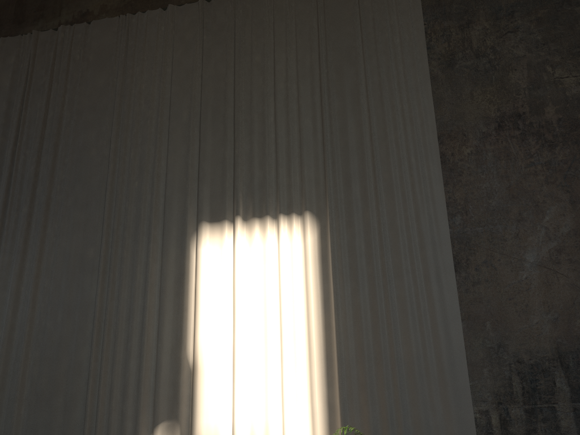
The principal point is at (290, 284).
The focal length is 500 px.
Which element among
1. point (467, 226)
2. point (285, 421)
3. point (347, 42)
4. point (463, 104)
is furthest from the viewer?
point (347, 42)

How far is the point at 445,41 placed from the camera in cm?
773

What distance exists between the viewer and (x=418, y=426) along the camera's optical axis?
6104mm

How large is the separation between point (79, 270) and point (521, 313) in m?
6.38

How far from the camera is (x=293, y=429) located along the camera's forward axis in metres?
6.37

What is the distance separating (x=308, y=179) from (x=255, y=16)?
3248 millimetres

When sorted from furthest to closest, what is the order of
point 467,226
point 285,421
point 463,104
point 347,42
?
point 347,42 → point 463,104 → point 467,226 → point 285,421

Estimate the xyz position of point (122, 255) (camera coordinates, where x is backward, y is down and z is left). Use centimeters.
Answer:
(-755, -44, 254)

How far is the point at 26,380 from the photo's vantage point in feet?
24.0

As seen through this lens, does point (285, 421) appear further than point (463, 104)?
No

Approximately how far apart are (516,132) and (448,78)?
1.35 meters

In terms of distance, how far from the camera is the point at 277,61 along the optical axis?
8.01 metres

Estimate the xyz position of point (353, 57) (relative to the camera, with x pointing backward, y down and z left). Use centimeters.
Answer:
(-777, -355, -99)

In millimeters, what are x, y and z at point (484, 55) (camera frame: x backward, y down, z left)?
(-7528, -3472, -2943)

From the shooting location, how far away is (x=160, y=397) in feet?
22.3

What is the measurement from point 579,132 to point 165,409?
687 cm

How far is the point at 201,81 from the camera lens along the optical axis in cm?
828

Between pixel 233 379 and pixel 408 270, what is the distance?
278cm

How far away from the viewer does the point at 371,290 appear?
668cm

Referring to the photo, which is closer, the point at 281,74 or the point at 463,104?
the point at 463,104

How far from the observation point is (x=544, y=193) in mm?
6765

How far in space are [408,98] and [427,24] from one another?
1.52 meters
